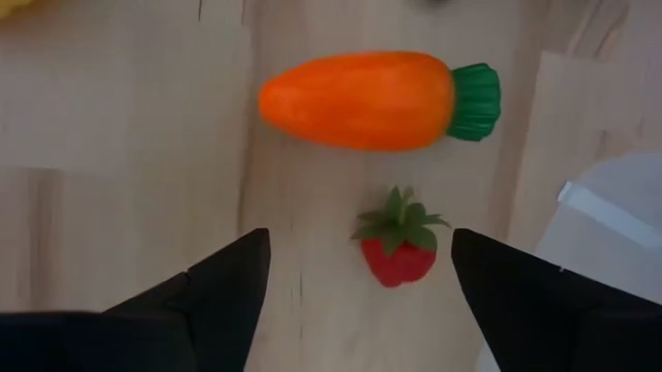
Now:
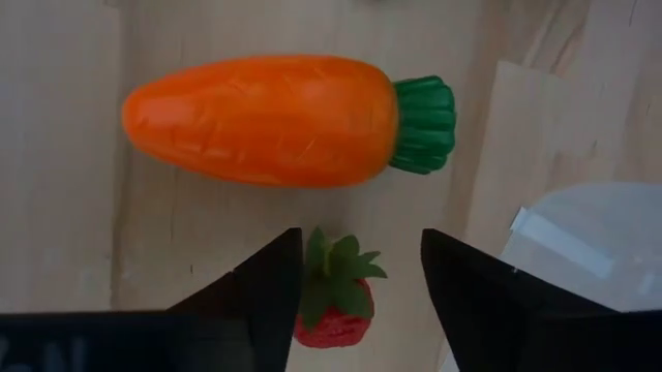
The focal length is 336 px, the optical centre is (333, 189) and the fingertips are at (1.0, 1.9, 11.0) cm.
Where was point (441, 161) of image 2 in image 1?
[489, 128]
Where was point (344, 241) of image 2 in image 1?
[415, 205]
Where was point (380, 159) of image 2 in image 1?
[439, 128]
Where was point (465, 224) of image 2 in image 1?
[515, 190]
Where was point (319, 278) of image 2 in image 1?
[394, 225]
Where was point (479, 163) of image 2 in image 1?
[525, 138]
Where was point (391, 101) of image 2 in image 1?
[449, 84]
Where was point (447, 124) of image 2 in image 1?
[493, 98]
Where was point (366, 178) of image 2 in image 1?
[428, 143]
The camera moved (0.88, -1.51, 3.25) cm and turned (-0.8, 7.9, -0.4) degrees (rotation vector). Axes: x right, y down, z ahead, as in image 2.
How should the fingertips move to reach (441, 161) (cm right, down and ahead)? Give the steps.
In image 1: (489, 128)
Lens distortion: small
Corrected for the turn = (489, 128) rotated by (0.8, -7.9, 0.4) degrees = (436, 127)
Disparity in y = 127 − 161 = -34 px
Pixels from centre = 127 − 189 = -62 px
Depth = (focal length × move down − pixels from centre × move ahead) / disparity = (336 × (-1.51) − (-62) × 3.25) / (-34) = (-507.36 − (-201.5)) / (-34) = -305.86 / (-34) = 9.0 cm
Right of the camera = (x − centre x) × depth / focal length = (441 − 333) × 9.0 / 336 = 2.9 cm
Down from the camera = (y − centre y) × depth / focal length = (161 − 189) × 9.0 / 336 = -0.8 cm
From the fingertips = (right, down, depth) − fingertips = (2.9, -0.8, 9.0) − (1.0, 1.9, 11.0) = (1.9, -2.7, -2.0) cm
Would the fingertips close on that exact spot? no
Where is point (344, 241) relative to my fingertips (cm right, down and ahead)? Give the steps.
In image 1: (415, 205)
Lens distortion: small
Corrected for the turn = (415, 205) rotated by (0.8, -7.9, 0.4) degrees = (367, 200)
Disparity in y = 200 − 241 = -41 px
Pixels from centre = 200 − 189 = 11 px
Depth = (focal length × move down − pixels from centre × move ahead) / disparity = (336 × (-1.51) − 11 × 3.25) / (-41) = (-507.36 − 35.75) / (-41) = -543.11 / (-41) = 13.2 cm
Right of the camera = (x − centre x) × depth / focal length = (344 − 333) × 13.2 / 336 = 0.4 cm
Down from the camera = (y − centre y) × depth / focal length = (241 − 189) × 13.2 / 336 = 2.0 cm
From the fingertips = (right, down, depth) − fingertips = (0.4, 2.0, 13.2) − (1.0, 1.9, 11.0) = (-0.6, 0.1, 2.2) cm
Would the fingertips close on that exact spot? no
